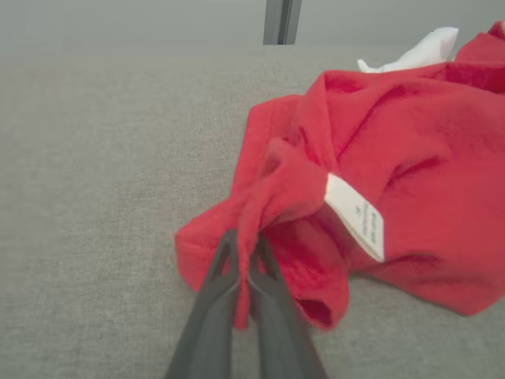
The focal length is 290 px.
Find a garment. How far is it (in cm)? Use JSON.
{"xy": [476, 152], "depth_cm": 15.7}
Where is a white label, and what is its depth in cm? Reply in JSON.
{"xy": [360, 216], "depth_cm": 10.5}
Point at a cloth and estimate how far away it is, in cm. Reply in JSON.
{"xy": [430, 52], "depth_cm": 24.2}
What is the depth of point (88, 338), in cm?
11.8
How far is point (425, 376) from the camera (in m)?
0.115
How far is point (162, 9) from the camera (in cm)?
51.0
